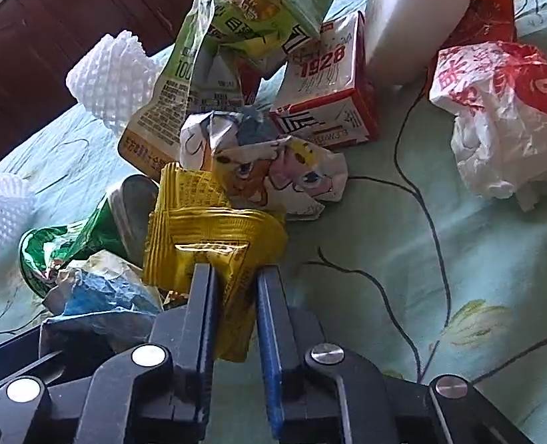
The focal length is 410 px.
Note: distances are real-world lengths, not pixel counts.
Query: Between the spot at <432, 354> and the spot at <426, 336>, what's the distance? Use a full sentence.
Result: As the crow flies, the spot at <432, 354> to the spot at <426, 336> is 0.8 centimeters.
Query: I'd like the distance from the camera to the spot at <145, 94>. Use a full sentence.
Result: The camera depth at the spot at <145, 94> is 21.6 centimeters.
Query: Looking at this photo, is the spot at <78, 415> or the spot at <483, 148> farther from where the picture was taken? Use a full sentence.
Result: Checking the spot at <78, 415> against the spot at <483, 148>, the farther from the camera turns out to be the spot at <483, 148>.
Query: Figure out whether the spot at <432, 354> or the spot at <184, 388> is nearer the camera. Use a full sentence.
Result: Comparing how far the spot at <184, 388> and the spot at <432, 354> are from the camera, the nearer is the spot at <184, 388>.
